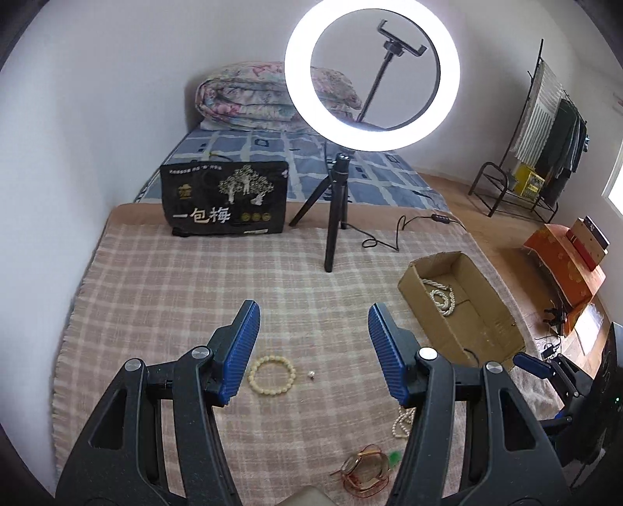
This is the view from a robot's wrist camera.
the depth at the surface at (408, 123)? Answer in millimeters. 318 mm.
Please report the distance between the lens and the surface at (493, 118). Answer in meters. 1.458 m.
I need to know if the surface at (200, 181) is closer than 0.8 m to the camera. Yes.
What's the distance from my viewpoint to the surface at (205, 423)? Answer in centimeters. 4.5 cm.
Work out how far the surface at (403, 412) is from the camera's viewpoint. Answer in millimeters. 258 mm.
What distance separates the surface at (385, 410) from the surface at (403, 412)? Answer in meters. 0.028 m.
